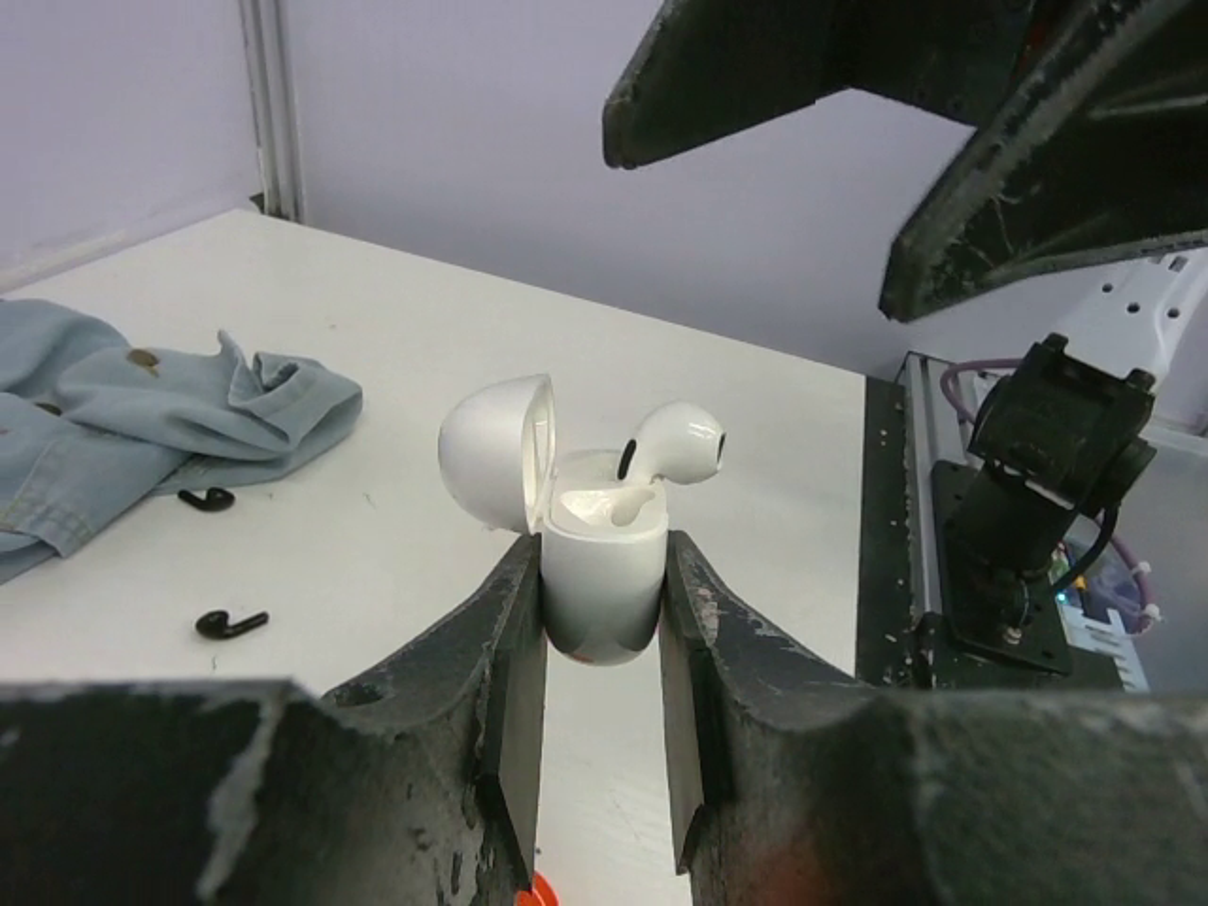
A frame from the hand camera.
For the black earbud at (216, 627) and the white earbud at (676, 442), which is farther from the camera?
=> The black earbud.
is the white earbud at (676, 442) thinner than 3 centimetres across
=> Yes.
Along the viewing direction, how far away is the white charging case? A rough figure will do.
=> Approx. 11 centimetres.
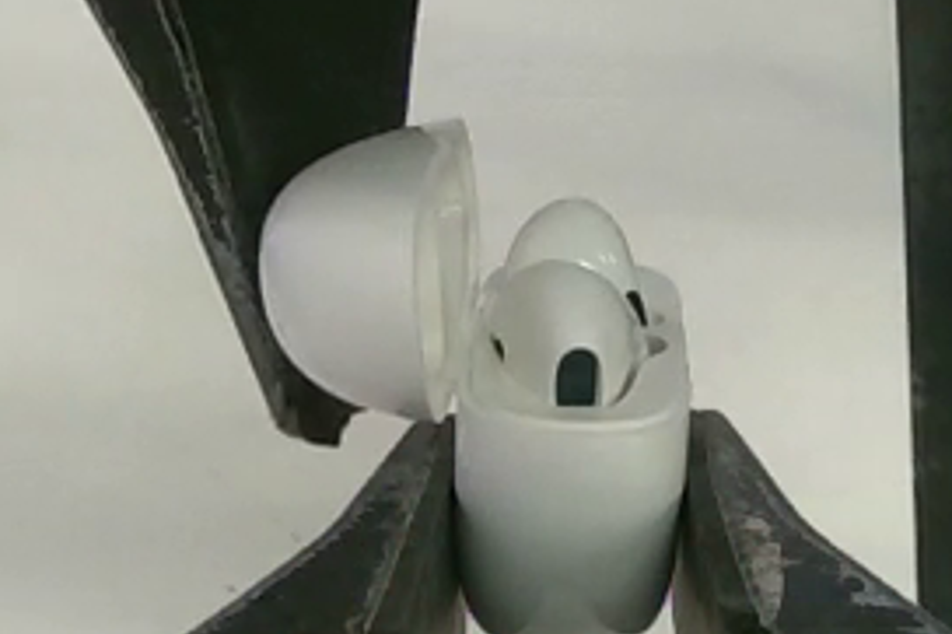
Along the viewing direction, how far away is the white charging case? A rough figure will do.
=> Approx. 11 centimetres.
